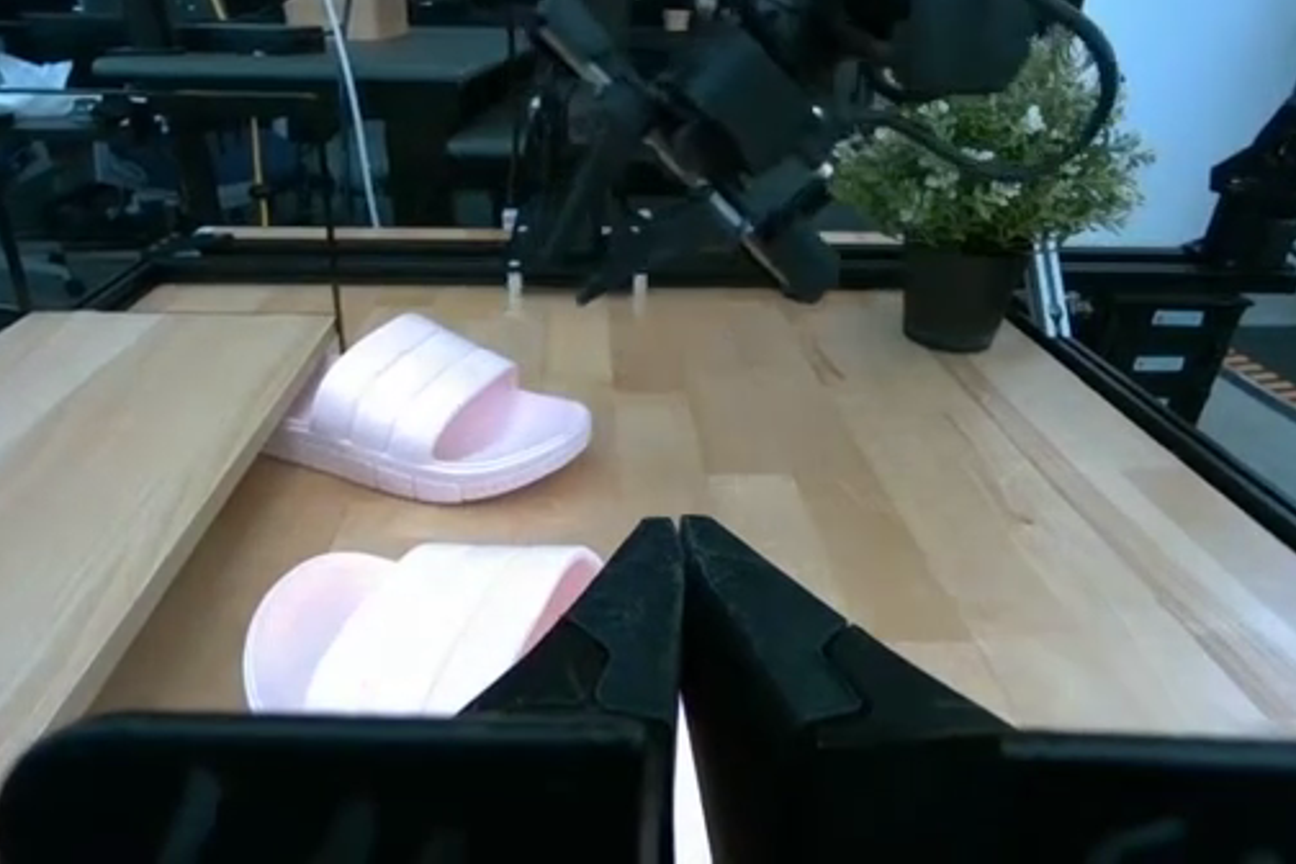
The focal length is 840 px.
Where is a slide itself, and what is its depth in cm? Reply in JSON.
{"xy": [417, 423], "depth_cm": 42.0}
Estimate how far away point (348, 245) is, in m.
0.777
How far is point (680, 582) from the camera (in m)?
0.084
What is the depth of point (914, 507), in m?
0.435
